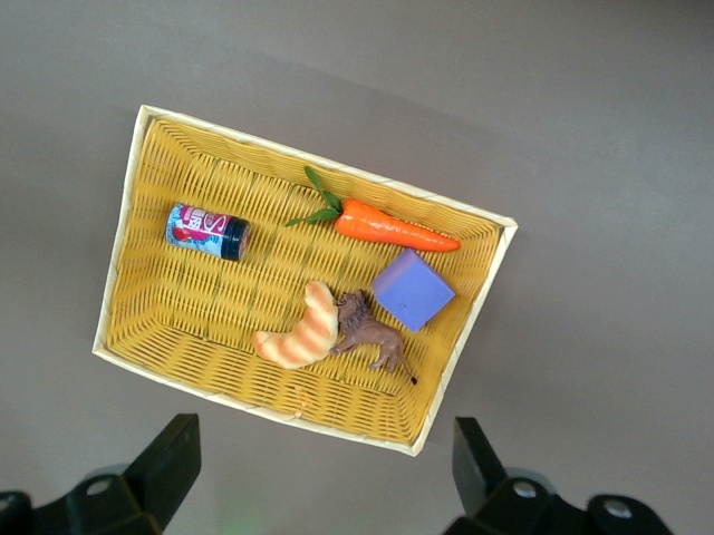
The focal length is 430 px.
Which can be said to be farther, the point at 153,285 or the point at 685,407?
the point at 685,407

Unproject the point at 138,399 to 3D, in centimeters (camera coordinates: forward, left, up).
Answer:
(55.5, 28.6, -16.9)

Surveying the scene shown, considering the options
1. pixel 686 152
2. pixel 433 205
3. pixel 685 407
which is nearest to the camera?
pixel 433 205

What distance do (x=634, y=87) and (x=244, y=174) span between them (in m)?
0.438

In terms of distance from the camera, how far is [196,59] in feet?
1.511

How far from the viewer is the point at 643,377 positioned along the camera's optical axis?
543 millimetres

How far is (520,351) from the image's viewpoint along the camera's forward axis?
53.6 cm

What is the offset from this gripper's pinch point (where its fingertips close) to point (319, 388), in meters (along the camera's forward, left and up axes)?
(0.360, 0.038, -0.085)

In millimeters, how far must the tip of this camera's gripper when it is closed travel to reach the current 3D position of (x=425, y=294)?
302

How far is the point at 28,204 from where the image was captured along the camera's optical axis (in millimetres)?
497

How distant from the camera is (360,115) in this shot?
473 mm

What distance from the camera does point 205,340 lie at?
0.529m

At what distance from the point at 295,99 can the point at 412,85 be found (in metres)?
0.128

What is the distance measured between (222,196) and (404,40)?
0.261 m

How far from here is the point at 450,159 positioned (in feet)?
1.586

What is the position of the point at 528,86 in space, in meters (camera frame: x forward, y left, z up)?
(0.466, -0.183, 0.199)

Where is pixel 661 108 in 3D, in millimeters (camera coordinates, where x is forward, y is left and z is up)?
(471, -332, 177)

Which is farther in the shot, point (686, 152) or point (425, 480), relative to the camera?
point (425, 480)

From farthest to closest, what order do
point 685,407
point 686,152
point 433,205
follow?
point 685,407 > point 686,152 > point 433,205

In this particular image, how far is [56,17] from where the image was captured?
1.482 ft

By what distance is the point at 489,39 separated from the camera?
0.455 metres

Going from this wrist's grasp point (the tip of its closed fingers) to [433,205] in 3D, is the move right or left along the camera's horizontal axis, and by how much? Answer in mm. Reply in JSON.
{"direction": "right", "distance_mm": 85}

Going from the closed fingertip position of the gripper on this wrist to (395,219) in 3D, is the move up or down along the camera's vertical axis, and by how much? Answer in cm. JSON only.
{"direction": "up", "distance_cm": 11.5}

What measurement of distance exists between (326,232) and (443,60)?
225 mm

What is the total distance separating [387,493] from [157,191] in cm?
48.3

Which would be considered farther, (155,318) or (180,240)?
(155,318)

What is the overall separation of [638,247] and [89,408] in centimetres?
71.5
